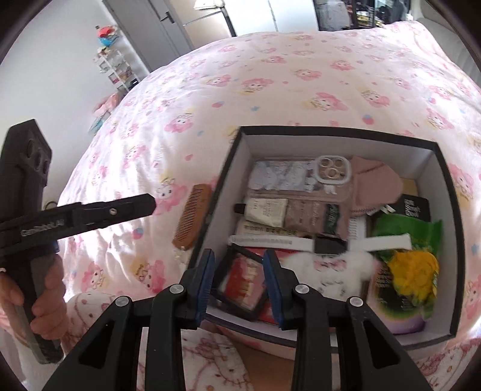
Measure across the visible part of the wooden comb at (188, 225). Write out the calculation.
True size ≈ 12.2 cm
Edges: (180, 249), (204, 184)
Size in the image = √((204 − 180)² + (249 − 184)²) = 69 px
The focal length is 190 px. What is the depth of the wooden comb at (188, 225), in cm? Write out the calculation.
Distance from the camera = focal length × true size ÷ size in the image = 190 × 12.2 ÷ 69 = 33.6 cm
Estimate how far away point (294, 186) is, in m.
0.23
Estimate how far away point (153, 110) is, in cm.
55.6
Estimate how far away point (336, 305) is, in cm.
6.4
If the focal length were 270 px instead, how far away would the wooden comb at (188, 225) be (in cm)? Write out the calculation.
Distance from the camera = focal length × true size ÷ size in the image = 270 × 12.2 ÷ 69 = 47.7 cm
